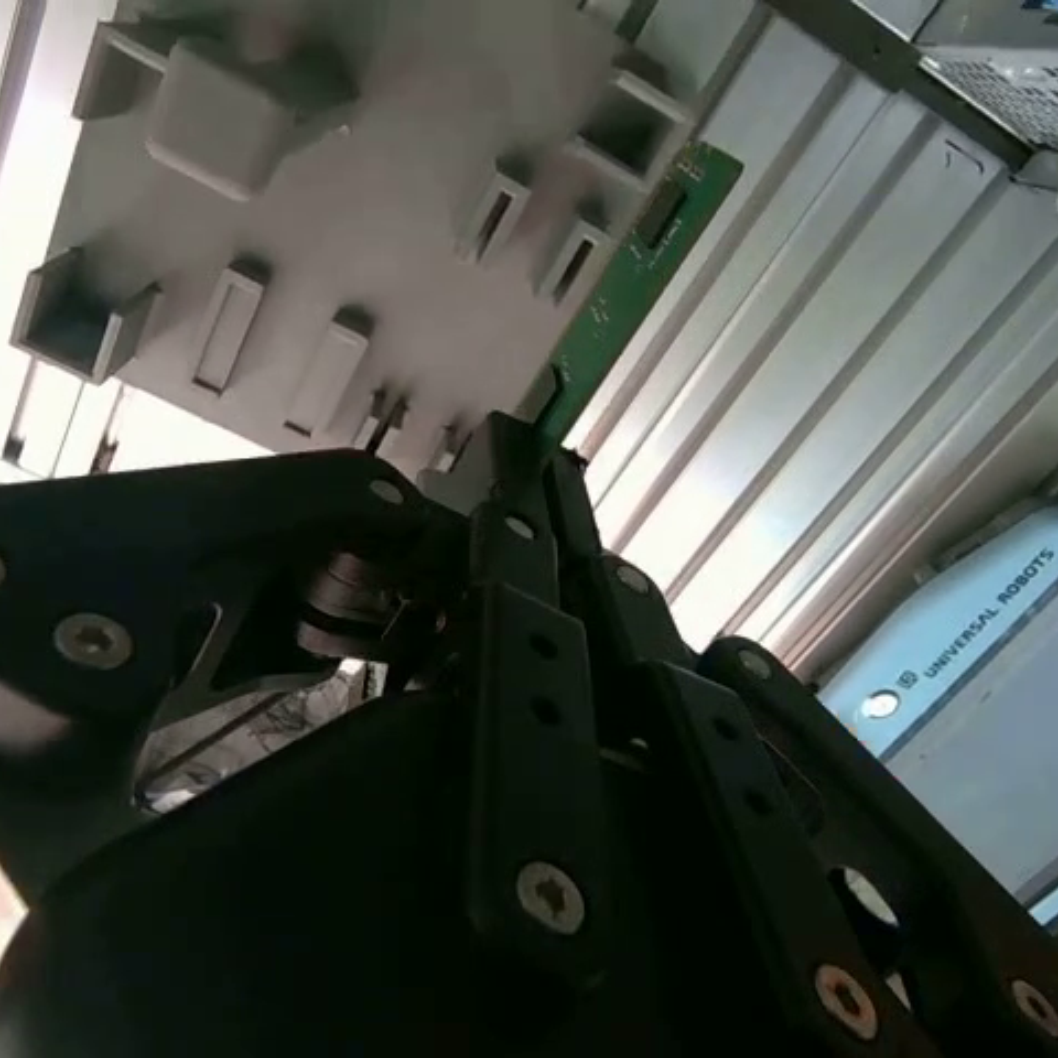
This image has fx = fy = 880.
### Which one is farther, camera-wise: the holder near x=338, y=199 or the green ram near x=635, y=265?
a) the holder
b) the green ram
a

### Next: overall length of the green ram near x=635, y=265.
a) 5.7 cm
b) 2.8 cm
a

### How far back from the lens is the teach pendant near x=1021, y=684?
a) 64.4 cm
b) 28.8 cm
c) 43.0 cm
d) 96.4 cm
c

